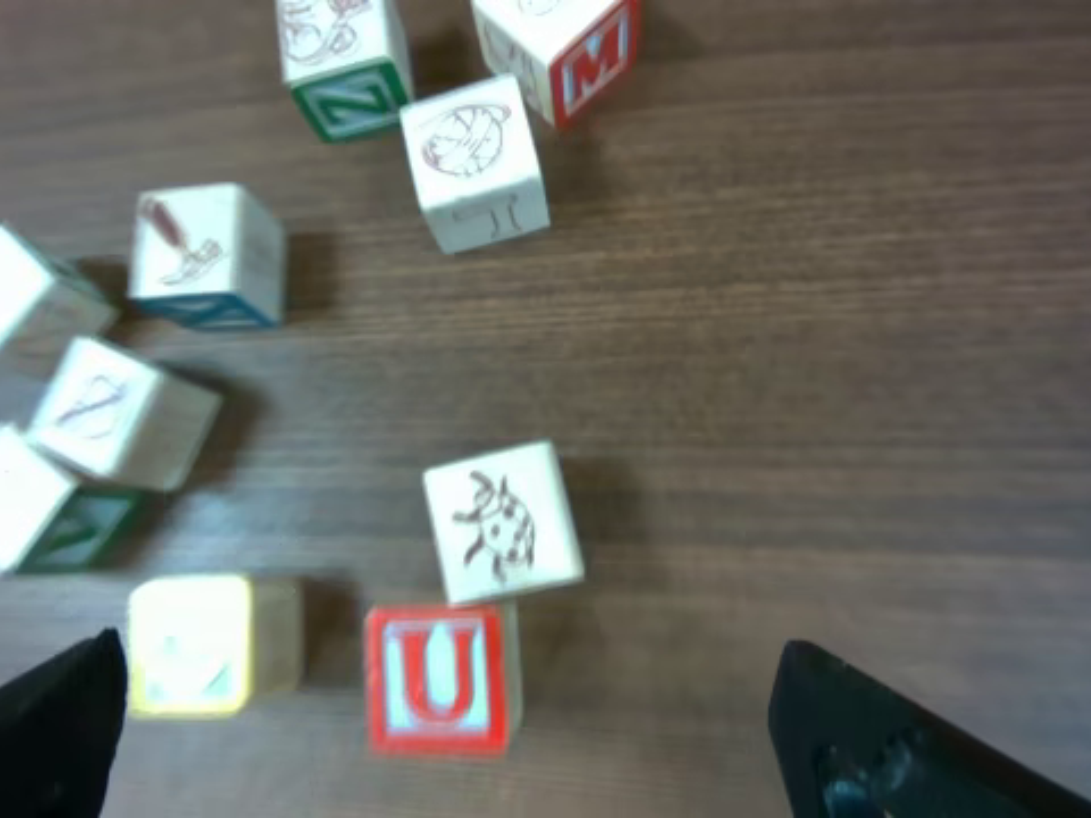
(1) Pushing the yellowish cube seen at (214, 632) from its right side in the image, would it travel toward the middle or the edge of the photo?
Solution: The edge
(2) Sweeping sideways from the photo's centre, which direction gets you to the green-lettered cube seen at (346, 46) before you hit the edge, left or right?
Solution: Left
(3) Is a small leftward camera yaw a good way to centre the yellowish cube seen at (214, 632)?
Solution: Yes
